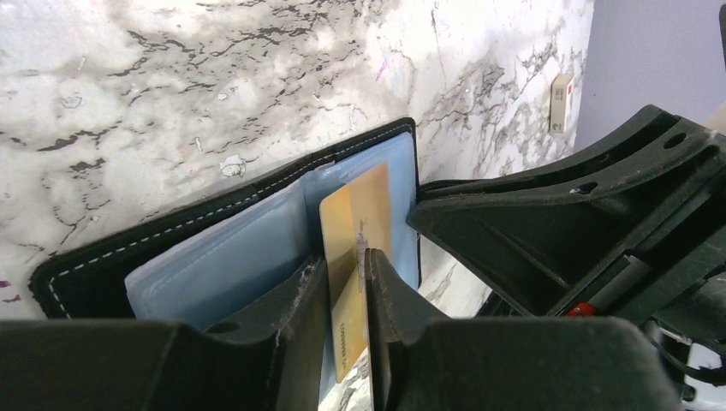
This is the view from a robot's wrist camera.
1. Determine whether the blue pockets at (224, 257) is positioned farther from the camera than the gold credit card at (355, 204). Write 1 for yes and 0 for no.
0
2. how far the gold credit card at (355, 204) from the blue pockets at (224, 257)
57 millimeters
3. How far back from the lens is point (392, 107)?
175 millimeters
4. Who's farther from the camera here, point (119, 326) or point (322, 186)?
point (322, 186)
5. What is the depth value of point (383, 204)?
169 millimeters
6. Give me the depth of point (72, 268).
88 millimeters
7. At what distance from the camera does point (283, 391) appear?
75 millimeters
